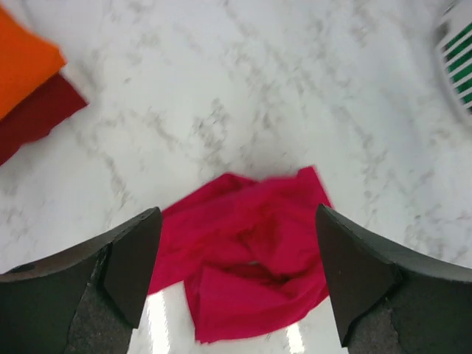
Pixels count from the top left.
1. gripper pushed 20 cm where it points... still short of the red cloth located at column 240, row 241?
No.
